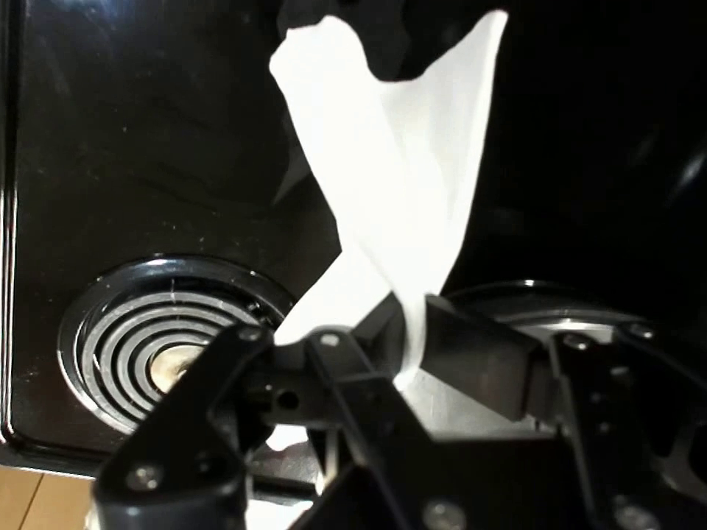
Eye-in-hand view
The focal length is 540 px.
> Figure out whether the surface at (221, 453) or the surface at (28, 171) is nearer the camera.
The surface at (221, 453)
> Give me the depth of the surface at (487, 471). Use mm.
90 mm
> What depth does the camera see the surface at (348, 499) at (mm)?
81 mm
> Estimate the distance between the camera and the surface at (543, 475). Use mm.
90 mm
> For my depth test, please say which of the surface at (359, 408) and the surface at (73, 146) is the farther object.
The surface at (73, 146)
